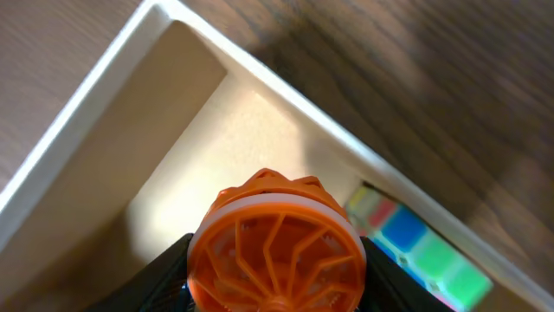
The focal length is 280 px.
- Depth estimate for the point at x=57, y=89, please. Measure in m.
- around 0.189 metres
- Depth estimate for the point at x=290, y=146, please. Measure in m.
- around 0.184 metres
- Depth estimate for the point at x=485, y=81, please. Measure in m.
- around 0.177 metres
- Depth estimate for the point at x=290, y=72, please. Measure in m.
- around 0.182 metres
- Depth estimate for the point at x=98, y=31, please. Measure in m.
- around 0.185 metres
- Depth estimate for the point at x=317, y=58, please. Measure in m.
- around 0.180 metres
